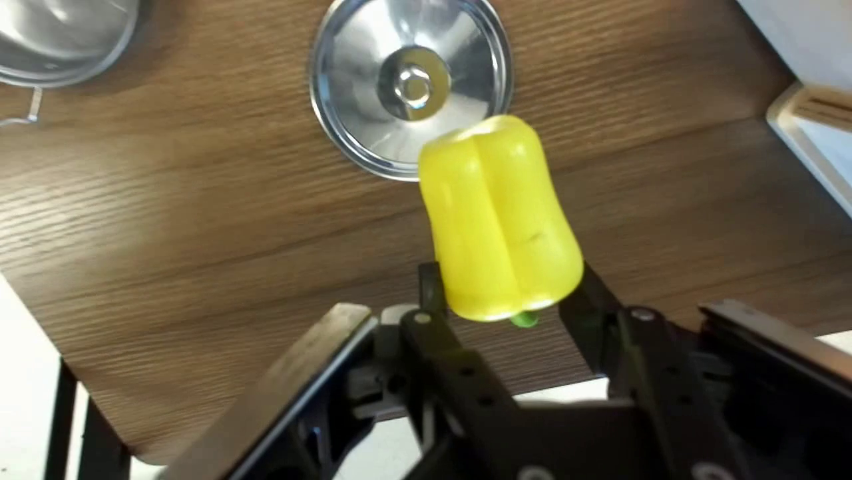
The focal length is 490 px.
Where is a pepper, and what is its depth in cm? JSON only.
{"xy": [499, 217], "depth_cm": 14.8}
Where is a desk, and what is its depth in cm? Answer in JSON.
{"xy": [219, 227], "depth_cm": 27.6}
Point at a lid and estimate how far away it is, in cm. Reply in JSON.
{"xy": [412, 85], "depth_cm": 24.1}
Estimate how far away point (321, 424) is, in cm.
9.7
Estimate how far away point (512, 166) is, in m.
0.15
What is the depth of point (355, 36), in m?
0.23
